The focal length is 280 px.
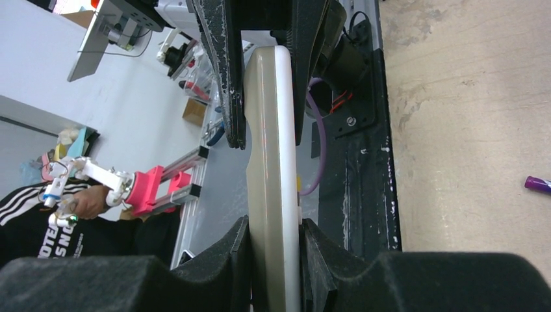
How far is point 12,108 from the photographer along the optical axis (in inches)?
77.11

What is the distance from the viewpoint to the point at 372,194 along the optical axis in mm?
346

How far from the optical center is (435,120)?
319mm

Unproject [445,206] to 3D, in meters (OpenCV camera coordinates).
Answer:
(0.165, 0.047, 0.281)

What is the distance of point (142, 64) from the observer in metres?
2.627

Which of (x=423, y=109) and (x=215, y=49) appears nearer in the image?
(x=215, y=49)

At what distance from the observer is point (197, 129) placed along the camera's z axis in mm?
2794

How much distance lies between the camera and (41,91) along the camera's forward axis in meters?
2.063

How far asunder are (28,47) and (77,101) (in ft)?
1.624

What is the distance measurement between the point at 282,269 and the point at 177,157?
2661 mm

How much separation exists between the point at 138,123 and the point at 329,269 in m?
2.705

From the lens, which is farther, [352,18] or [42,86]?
[42,86]

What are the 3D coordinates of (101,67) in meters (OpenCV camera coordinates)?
(-1.530, -0.789, 2.377)

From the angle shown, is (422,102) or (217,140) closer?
(422,102)

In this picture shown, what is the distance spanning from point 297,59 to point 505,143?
0.247 meters

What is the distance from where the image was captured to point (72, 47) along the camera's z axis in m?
2.285

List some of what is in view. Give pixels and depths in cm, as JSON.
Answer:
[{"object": "black shirt", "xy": [29, 224], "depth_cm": 78.1}]

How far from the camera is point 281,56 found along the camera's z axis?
0.113 m
